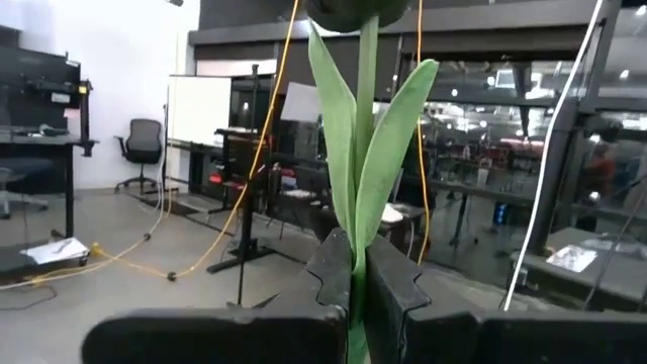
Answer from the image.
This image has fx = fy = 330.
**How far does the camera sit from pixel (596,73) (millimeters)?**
I'd estimate 2544 millimeters.

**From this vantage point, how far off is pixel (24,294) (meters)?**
The depth is 2.062 meters.

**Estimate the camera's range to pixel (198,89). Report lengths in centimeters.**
Roughly 411.4 centimeters from the viewpoint.

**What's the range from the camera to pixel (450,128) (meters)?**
Somewhere near 3.302 meters.

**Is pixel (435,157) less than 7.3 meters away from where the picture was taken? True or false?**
True.

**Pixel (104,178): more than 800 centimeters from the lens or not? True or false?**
False.

